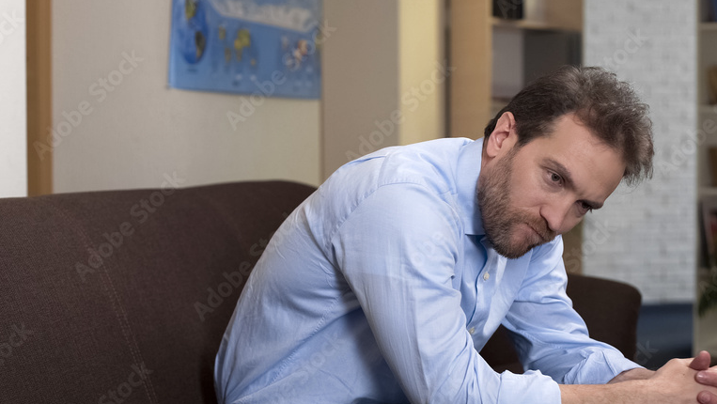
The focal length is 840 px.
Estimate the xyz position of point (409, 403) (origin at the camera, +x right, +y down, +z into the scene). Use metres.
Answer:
(0.09, 0.35, 1.47)

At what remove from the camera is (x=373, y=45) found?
3750 mm

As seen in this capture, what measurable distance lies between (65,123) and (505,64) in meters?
2.62

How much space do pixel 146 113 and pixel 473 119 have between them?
1.94m

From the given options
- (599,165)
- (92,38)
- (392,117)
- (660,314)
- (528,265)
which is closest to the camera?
(599,165)

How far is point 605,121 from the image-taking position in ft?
4.37

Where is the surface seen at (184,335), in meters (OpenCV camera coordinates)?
(-0.33, 0.25, 1.59)

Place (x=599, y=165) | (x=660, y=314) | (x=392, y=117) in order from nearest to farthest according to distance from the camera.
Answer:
(x=599, y=165) → (x=392, y=117) → (x=660, y=314)

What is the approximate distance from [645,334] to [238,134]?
2.77 meters

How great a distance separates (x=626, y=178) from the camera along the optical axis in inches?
55.3

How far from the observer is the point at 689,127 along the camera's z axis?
538 cm

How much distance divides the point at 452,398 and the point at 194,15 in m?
1.96

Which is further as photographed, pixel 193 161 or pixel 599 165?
pixel 193 161

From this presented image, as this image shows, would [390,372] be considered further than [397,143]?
No

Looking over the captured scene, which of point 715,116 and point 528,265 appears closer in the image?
point 528,265

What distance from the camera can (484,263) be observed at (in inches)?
57.9

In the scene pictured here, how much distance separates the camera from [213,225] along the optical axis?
1851 millimetres

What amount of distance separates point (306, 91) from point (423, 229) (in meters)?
2.29

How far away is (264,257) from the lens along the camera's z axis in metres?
1.44

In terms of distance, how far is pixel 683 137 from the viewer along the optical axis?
213 inches

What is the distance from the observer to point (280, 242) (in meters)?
1.41

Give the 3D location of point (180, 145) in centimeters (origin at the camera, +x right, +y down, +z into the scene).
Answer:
(-58, -19, 275)

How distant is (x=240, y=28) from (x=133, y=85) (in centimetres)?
59
